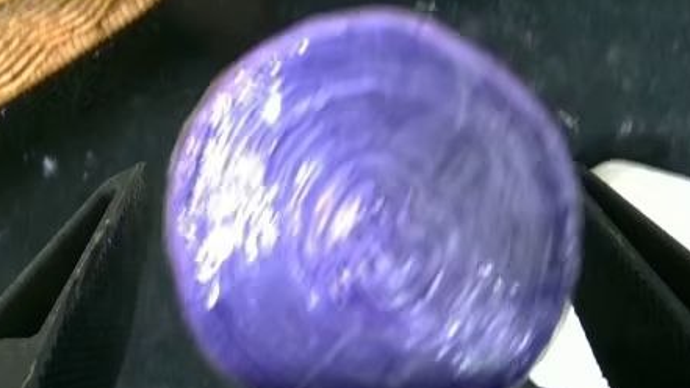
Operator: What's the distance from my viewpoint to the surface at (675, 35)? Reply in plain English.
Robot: That's 19.1 cm.
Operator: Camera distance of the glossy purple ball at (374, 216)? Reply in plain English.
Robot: About 7.1 cm.
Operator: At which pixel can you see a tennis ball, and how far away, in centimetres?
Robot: I don't see a tennis ball.
